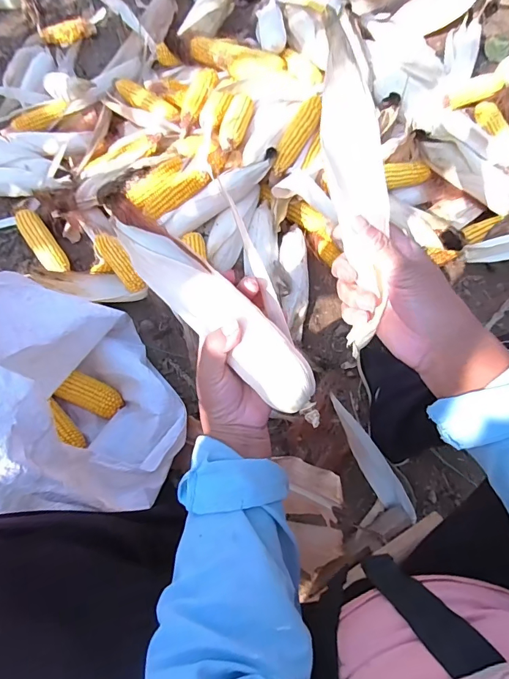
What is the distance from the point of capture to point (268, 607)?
0.956 ft

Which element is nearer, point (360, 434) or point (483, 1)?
point (360, 434)

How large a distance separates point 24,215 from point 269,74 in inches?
22.60

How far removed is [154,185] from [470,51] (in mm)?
766

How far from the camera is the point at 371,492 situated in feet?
2.172

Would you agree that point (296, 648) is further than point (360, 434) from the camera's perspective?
No

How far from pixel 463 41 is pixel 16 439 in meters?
1.167

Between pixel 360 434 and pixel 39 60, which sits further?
pixel 39 60

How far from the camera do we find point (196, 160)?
77.2 centimetres

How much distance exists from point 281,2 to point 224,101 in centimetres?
41.0

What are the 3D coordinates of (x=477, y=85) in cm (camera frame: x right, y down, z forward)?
(46.9, -53.5, 86.8)

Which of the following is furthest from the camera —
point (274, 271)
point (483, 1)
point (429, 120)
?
point (483, 1)

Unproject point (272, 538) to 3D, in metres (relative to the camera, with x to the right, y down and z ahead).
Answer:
(0.015, 0.161, 0.334)

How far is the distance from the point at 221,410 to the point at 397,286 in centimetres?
17.7

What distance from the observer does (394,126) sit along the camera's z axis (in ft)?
2.801

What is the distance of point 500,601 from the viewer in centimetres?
31.6

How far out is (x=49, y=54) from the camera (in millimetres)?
1008

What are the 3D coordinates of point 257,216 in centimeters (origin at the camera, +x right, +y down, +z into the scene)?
(0.6, -23.6, 79.3)

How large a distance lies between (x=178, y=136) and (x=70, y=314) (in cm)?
44.5

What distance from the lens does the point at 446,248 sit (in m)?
0.707

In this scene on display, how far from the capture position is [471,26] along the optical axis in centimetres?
95.0

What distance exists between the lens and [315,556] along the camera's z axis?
2.018ft

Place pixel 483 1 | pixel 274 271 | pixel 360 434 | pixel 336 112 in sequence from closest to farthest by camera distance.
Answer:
pixel 336 112 < pixel 360 434 < pixel 274 271 < pixel 483 1
